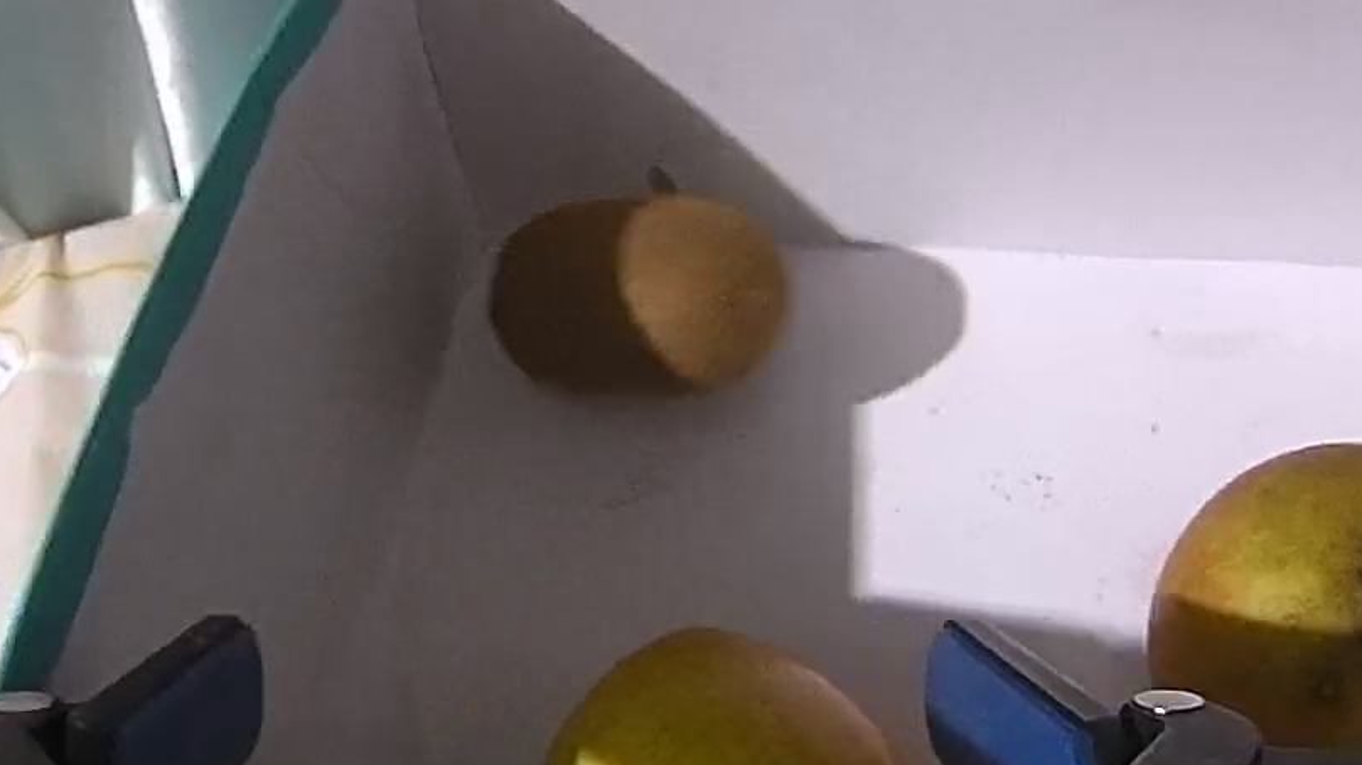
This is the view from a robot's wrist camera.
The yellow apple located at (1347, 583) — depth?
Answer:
17 cm.
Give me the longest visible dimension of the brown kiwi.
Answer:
6 cm.
